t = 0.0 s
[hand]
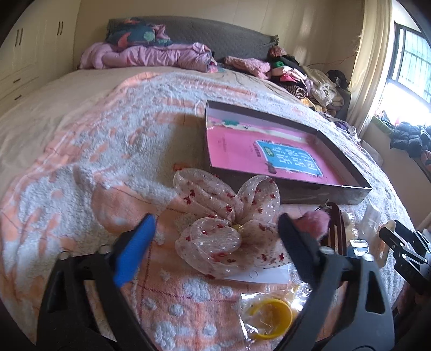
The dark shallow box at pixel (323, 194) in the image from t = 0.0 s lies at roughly 7 inches from the camera.
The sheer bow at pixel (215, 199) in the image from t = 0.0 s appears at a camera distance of 5 inches.
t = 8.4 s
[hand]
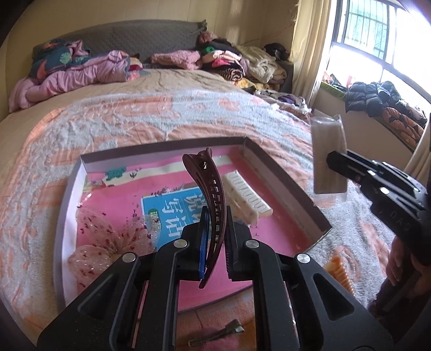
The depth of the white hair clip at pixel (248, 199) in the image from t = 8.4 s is 7 inches.
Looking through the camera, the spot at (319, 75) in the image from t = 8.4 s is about 49 inches away.
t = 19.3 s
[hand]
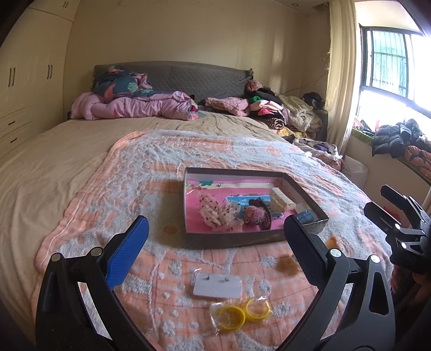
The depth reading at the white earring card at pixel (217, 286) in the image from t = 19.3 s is 7 inches.
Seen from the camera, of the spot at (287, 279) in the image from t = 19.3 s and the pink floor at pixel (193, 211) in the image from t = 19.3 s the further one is the pink floor at pixel (193, 211) in the image from t = 19.3 s.
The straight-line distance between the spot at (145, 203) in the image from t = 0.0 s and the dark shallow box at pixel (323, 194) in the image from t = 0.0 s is 8 inches.
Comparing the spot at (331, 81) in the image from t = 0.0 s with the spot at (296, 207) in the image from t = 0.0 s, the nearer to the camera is the spot at (296, 207) in the image from t = 0.0 s.
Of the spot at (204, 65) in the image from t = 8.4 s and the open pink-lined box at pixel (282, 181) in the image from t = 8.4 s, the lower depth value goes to the open pink-lined box at pixel (282, 181) in the image from t = 8.4 s.
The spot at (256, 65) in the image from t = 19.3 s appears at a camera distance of 80 inches.
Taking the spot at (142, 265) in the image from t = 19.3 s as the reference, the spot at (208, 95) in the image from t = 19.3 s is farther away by 68 inches.
